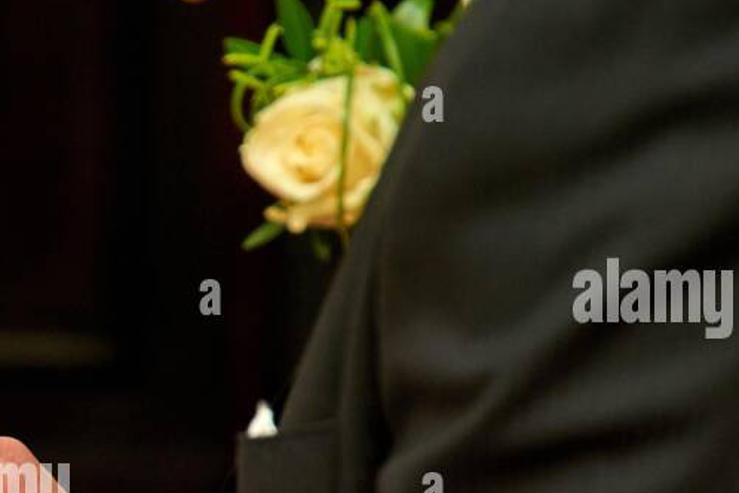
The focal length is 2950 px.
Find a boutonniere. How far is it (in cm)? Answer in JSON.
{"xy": [325, 106], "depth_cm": 112.4}
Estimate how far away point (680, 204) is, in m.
0.599
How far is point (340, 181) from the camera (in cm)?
112.1
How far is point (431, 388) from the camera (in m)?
0.627
